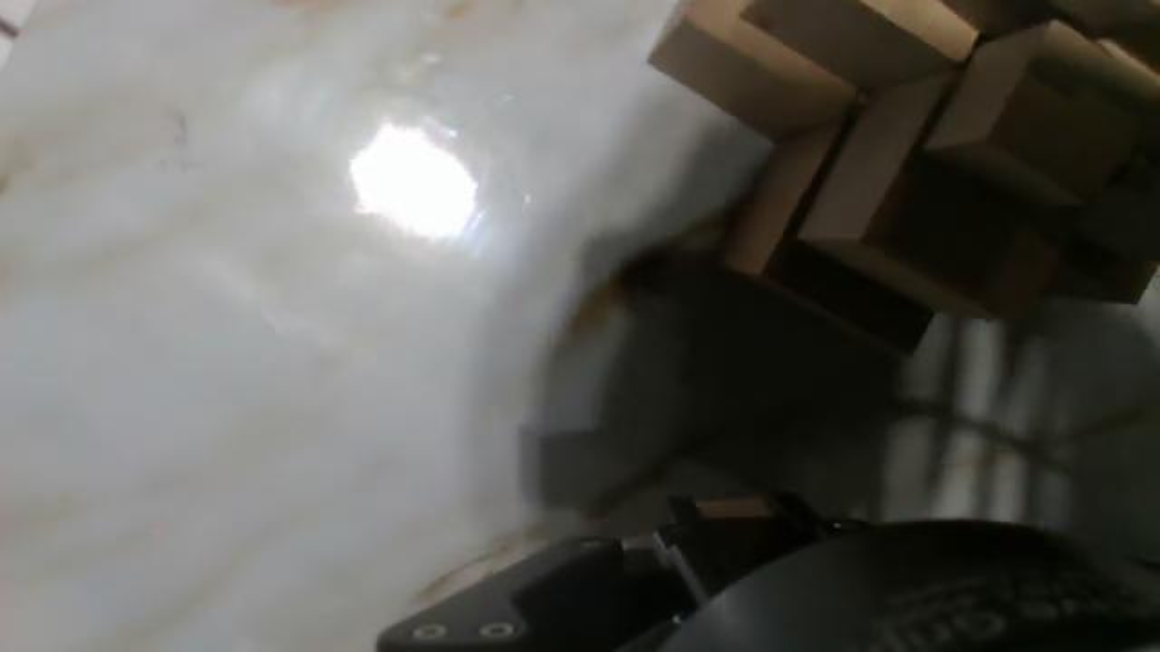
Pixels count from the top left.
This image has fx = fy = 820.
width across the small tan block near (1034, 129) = 0.04 m
